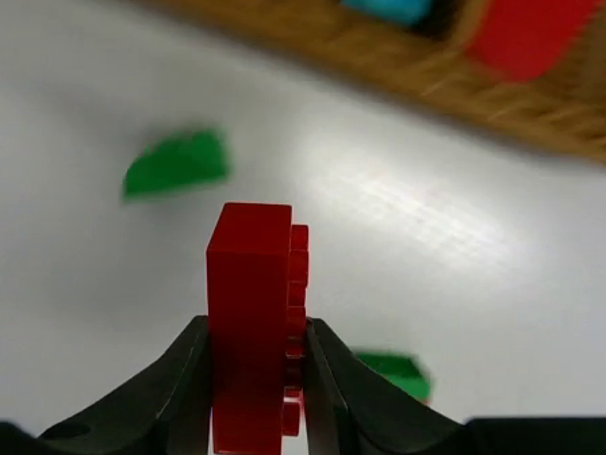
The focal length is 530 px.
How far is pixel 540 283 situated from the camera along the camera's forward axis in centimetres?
26.8

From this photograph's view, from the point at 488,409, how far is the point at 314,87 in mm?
184

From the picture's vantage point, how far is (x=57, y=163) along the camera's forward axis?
242mm

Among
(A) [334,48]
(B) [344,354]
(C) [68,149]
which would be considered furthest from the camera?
(C) [68,149]

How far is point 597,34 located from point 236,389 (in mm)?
222

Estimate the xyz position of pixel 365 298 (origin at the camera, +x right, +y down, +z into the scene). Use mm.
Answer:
(30, 35, 263)

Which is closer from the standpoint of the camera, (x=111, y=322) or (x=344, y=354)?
(x=344, y=354)

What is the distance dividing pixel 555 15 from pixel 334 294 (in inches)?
5.77

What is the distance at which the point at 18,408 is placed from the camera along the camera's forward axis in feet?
0.844

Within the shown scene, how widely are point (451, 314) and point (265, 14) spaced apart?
16.4 centimetres

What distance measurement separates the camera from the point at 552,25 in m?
0.205

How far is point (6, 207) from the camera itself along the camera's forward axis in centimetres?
24.3

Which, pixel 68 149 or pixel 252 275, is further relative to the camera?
pixel 68 149

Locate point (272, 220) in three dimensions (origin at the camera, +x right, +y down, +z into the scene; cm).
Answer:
(-0.8, -0.2, 13.4)

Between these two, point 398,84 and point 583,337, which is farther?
point 583,337

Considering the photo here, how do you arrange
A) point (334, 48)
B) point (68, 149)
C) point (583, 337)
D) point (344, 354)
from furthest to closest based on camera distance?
point (583, 337) > point (68, 149) > point (334, 48) > point (344, 354)

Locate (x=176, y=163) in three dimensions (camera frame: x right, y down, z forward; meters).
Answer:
(-0.047, -0.024, 0.195)

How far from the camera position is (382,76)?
0.698 feet

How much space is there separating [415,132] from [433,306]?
85 mm

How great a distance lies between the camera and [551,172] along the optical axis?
0.853 feet

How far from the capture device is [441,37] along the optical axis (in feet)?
0.653

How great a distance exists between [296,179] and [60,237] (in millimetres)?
116

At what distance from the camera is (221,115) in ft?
0.802
